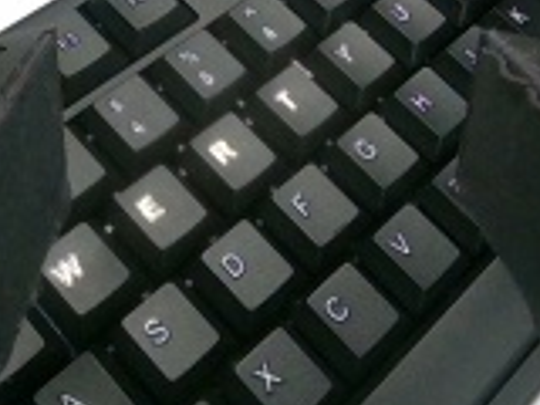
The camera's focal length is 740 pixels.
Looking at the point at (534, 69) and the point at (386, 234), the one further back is the point at (386, 234).
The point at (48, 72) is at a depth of 0.10 meters.
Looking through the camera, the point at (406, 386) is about 0.14 meters away.
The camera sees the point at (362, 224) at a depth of 0.15 meters.
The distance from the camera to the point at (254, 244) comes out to 0.14 meters.
